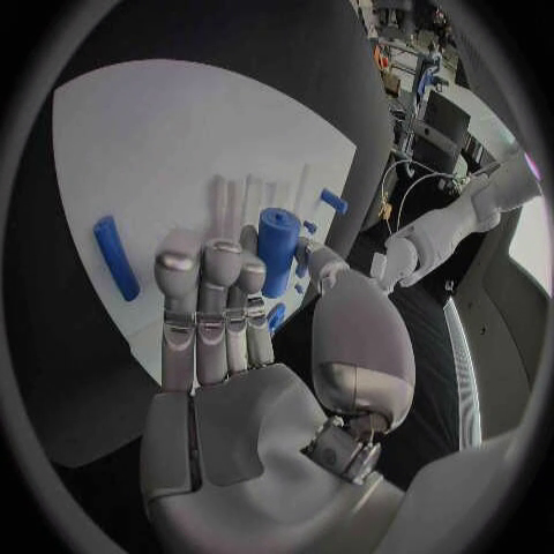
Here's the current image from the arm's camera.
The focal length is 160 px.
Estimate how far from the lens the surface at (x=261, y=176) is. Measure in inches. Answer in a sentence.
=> In camera coordinates, the surface at (x=261, y=176) has a depth of 5.5 inches.
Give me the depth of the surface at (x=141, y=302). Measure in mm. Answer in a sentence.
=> From the lens, the surface at (x=141, y=302) is about 110 millimetres away.
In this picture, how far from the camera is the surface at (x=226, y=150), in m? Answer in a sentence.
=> The z-distance from the camera to the surface at (x=226, y=150) is 0.104 metres.
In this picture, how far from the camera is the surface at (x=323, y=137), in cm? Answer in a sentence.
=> In camera coordinates, the surface at (x=323, y=137) has a depth of 16.7 centimetres.
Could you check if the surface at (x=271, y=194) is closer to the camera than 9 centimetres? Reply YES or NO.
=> NO
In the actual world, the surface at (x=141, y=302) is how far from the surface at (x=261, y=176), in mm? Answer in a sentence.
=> The distance of the surface at (x=141, y=302) from the surface at (x=261, y=176) is about 149 millimetres.
